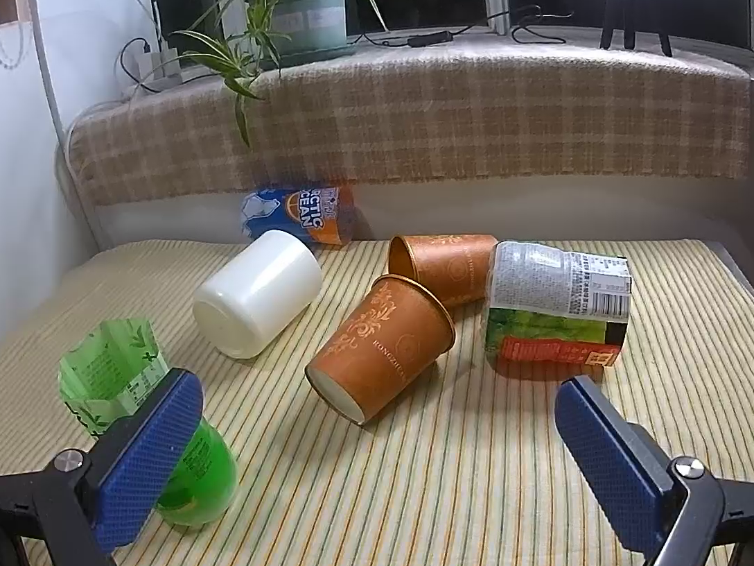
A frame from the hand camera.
Based on the photo, the length of the white cup near (274, 279) is estimated at 11.3 cm.
The camera is separated from the orange cup near (400, 327) by 26.5 cm.
The width of the white cup near (274, 279) is 6.9 cm.
The scene depth at the white cup near (274, 279) is 33.0 cm.
The 3D distance between the orange cup near (400, 327) and the white cup near (274, 279) comes to 11.9 cm.
